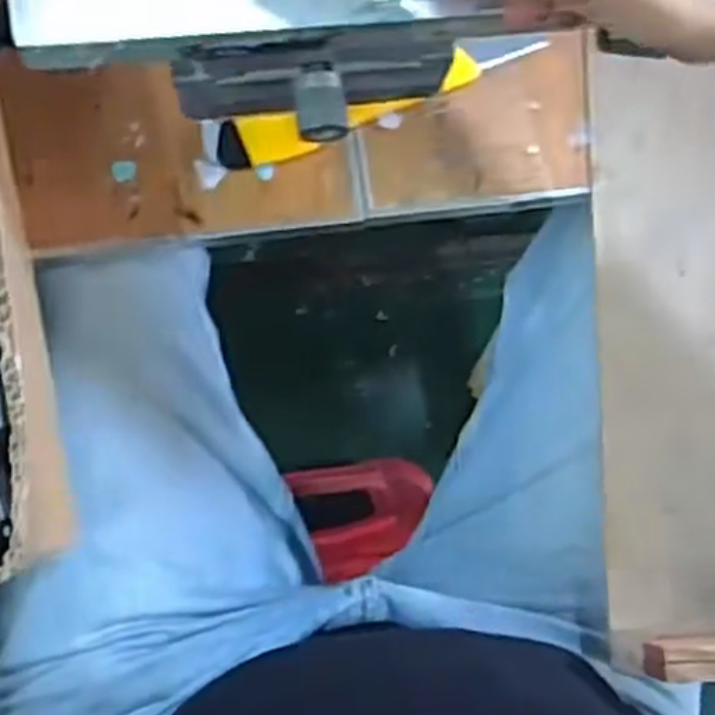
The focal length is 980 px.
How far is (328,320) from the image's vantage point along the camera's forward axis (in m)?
1.204

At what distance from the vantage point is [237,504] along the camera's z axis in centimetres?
60.0

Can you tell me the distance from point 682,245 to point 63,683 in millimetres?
411

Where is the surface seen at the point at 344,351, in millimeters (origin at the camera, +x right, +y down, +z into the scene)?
(-15, -8, 1203)

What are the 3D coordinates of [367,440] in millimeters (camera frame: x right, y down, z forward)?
(14, 101, 1192)

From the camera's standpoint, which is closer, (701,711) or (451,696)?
(451,696)

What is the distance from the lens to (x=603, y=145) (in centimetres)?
54.5

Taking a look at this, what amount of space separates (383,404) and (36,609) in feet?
2.280

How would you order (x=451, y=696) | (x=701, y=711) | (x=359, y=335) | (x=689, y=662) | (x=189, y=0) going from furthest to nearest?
(x=359, y=335), (x=701, y=711), (x=689, y=662), (x=451, y=696), (x=189, y=0)

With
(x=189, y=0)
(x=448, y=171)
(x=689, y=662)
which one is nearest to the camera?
(x=189, y=0)

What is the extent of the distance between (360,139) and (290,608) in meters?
0.271

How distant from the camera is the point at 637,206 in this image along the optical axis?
0.542m

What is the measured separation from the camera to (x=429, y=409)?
118.6cm

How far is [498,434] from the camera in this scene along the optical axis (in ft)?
2.152

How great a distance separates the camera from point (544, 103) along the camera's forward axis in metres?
0.548

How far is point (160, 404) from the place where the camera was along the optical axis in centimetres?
57.0

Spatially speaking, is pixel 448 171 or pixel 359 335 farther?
pixel 359 335

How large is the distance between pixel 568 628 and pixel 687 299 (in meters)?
0.204

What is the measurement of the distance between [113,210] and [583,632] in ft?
1.179

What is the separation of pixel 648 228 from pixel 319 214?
184mm

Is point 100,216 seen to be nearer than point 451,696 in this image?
No

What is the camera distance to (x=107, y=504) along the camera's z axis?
1.754ft

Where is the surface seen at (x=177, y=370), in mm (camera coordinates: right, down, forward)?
(-104, 8, 581)
